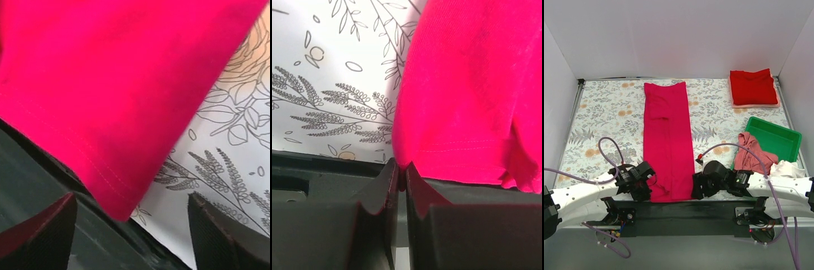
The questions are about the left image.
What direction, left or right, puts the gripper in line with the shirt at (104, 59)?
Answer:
Left
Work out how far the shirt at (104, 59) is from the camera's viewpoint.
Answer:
14.3 cm
